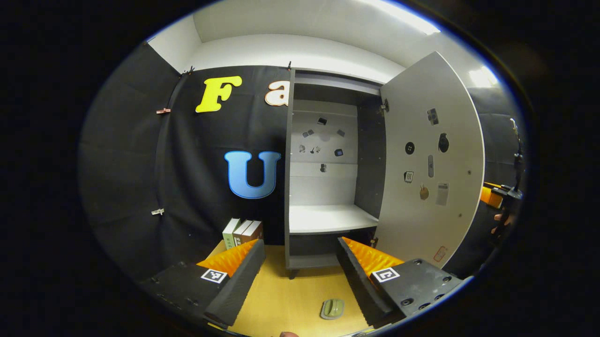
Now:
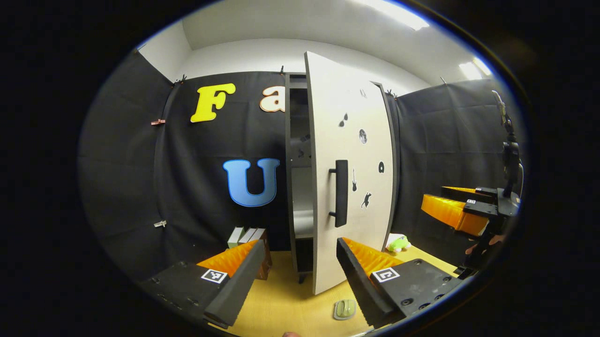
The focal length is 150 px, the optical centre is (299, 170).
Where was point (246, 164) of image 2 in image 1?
[248, 155]
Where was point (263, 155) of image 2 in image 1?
[265, 148]
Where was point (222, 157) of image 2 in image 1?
[224, 147]
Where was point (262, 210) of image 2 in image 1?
[259, 202]
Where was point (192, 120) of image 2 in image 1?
[197, 110]
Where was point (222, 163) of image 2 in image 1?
[224, 154]
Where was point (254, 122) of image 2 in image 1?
[258, 115]
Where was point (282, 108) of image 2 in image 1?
[286, 103]
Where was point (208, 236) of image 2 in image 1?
[204, 226]
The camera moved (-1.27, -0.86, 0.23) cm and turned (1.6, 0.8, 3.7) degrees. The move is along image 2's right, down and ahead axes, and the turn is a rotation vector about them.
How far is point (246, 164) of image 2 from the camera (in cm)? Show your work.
In image 1: (248, 155)
Lens distortion: small
Corrected for the turn = (248, 155) rotated by (-1.6, -0.8, -3.7) degrees = (245, 163)
Disparity in x = 245 - 246 = -1 px, too small to triangulate
Depth ≈ 82.6 cm
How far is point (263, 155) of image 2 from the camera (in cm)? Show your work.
In image 1: (265, 148)
Lens distortion: small
Corrected for the turn = (265, 148) rotated by (-1.6, -0.8, -3.7) degrees = (262, 154)
Disparity in x = 262 - 263 = -1 px, too small to triangulate
Depth ≈ 85.2 cm
